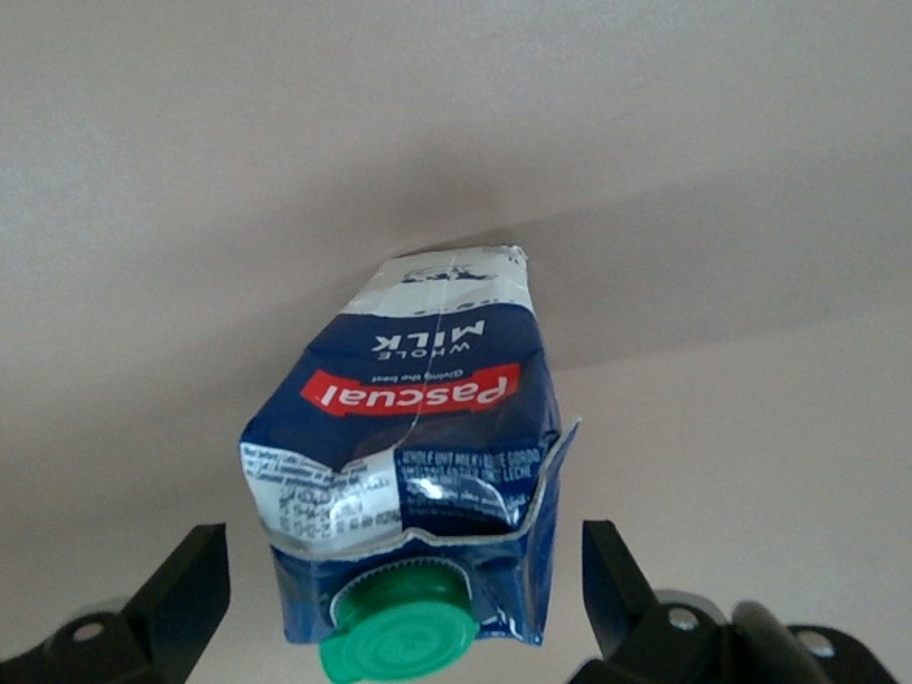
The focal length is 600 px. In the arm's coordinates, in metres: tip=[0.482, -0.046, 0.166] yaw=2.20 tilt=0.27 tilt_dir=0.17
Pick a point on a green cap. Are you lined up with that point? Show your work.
Green cap: pixel (404, 621)
Spot straight below the gripper: (405, 532)
Error right in the picture: about 0.006 m
Error up in the picture: about 0.008 m, after correcting for the viewing angle (in raw pixels, the point is below the landing spot)
Picture right, in the arm's axes = (cos(yaw), sin(yaw)) = (cos(2.20), sin(2.20)) = (-0.589, 0.808)
Picture up, in the arm's axes = (-sin(yaw), cos(yaw)) = (-0.808, -0.589)
Move = error right * picture right + error up * picture up = 0.006 * (-0.589, 0.808) + 0.008 * (-0.808, -0.589) = (-0.010, 0.000) m
Target = tip + move = (0.482, -0.046) + (-0.010, 0.000) = (0.472, -0.046) m
Distance to move = sqrt((-0.010)^2 + 0.000^2) = 0.010 m
Lined up (within 0.02 m)? 0.010 < 0.02, so yes
